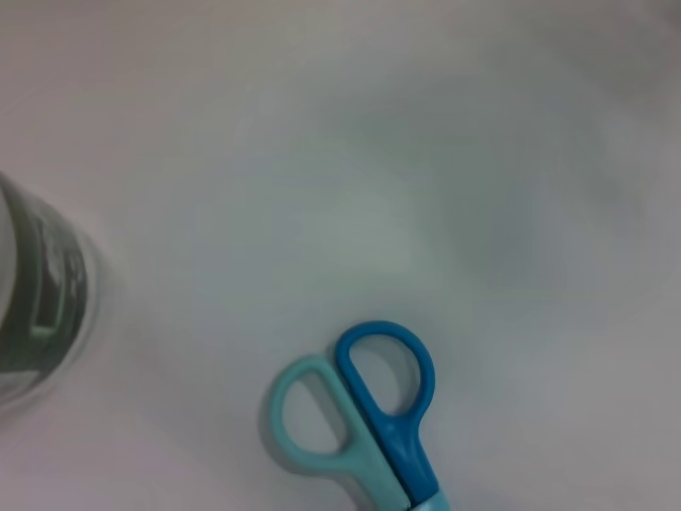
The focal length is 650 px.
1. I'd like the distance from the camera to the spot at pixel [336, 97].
22 cm.
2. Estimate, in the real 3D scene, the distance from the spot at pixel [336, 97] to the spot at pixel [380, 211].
4 cm.
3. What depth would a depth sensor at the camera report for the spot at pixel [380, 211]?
21 cm.
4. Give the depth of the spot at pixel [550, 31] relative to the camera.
23 cm.
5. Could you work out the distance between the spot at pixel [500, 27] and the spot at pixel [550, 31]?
2 cm.
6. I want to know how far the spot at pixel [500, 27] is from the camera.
23 cm.
